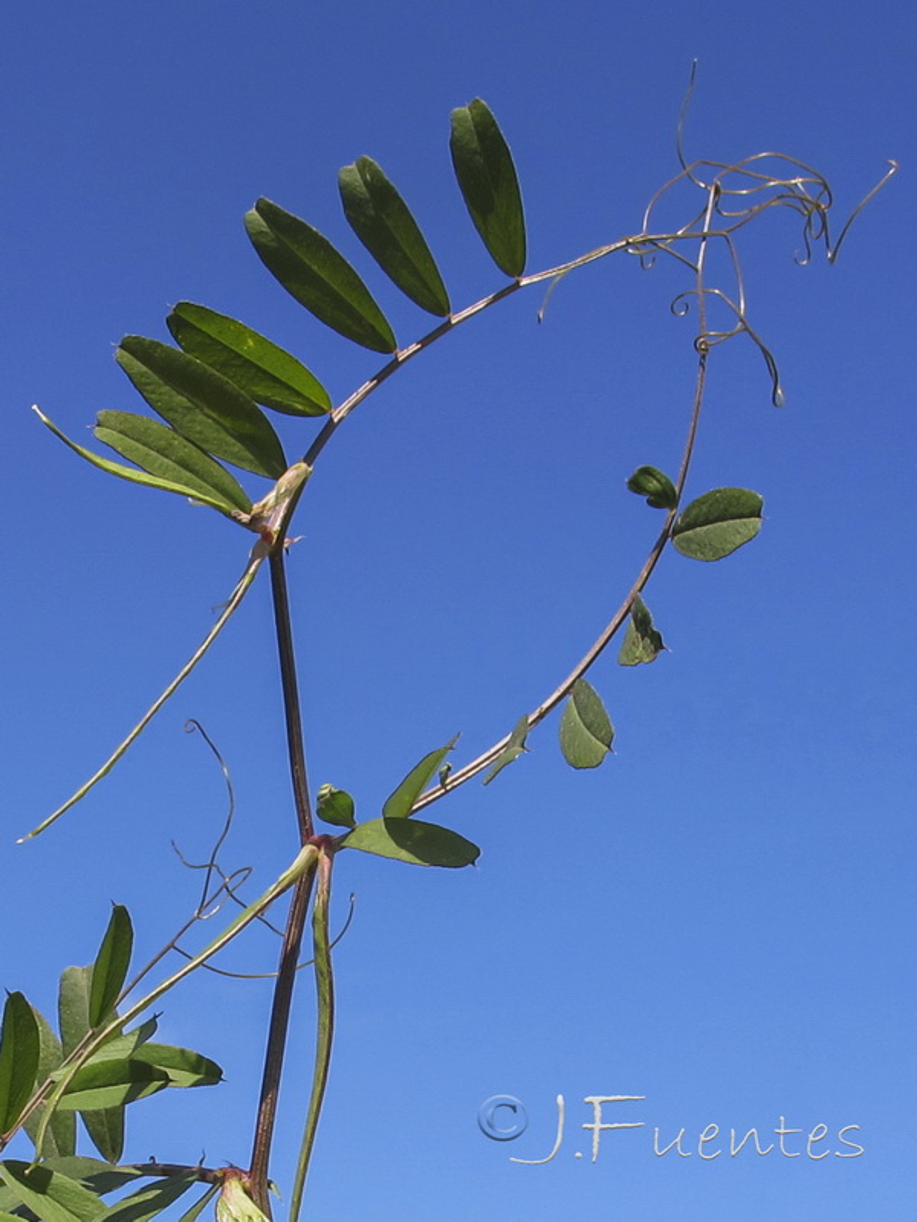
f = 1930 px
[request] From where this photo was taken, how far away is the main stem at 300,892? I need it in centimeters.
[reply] 23.4 cm.
